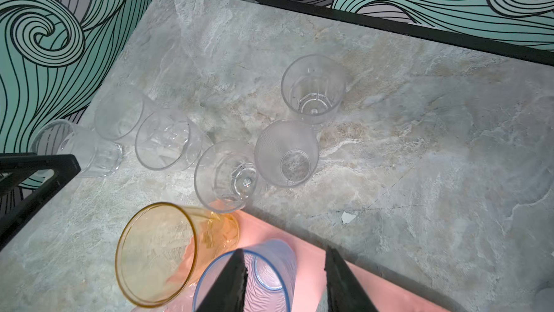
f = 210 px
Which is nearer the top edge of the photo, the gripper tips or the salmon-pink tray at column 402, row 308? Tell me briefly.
The gripper tips are closer to the top edge than the salmon-pink tray at column 402, row 308.
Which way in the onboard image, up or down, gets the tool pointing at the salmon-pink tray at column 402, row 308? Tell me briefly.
Nudge it down.
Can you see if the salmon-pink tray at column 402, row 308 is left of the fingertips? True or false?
False.
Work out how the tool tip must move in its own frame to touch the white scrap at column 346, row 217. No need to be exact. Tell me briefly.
Move 96 mm right, 141 mm down and 165 mm forward.
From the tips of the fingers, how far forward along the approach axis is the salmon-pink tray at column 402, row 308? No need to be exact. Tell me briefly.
89 mm forward.
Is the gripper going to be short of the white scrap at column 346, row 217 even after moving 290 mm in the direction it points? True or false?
False.
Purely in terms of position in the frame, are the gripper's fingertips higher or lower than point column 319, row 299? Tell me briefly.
The gripper's fingertips are higher in the frame.
